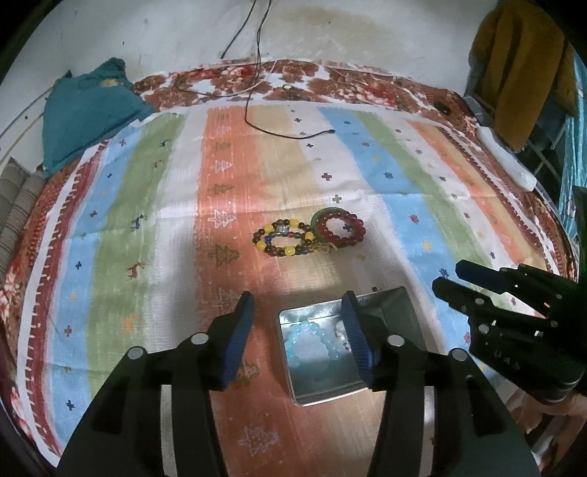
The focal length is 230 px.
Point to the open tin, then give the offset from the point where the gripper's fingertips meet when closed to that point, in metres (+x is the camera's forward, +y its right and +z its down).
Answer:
(319, 367), offset (0.095, 0.025, 0.105)

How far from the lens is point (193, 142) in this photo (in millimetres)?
425

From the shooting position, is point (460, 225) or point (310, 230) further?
point (460, 225)

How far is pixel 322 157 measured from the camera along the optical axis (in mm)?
439

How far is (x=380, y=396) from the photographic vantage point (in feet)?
0.679

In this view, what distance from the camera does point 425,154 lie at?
538 mm

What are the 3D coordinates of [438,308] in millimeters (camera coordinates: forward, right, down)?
(277, 209, 98)

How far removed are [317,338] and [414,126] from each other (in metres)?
0.764

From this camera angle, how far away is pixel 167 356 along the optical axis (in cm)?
6.3

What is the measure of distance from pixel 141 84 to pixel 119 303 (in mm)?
869

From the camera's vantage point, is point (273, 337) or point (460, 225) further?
point (460, 225)

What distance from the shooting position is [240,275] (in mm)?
276

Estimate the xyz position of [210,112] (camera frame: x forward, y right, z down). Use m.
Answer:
(0.507, -0.237, -0.352)

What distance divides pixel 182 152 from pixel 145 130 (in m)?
0.196

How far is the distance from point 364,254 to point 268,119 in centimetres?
41.3

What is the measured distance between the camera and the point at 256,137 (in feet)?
1.494

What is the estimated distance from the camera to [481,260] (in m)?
0.347

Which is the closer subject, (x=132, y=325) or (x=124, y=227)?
(x=132, y=325)
